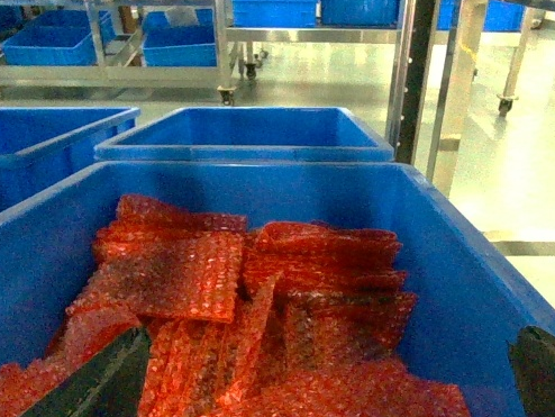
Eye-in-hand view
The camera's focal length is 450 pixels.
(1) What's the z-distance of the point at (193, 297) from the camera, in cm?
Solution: 35.8
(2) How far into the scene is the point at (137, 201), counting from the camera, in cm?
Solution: 47.4
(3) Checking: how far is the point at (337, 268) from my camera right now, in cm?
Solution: 41.3
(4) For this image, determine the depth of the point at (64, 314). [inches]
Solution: 15.4
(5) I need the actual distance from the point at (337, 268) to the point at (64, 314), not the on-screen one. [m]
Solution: 0.245
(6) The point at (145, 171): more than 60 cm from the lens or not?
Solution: Nope
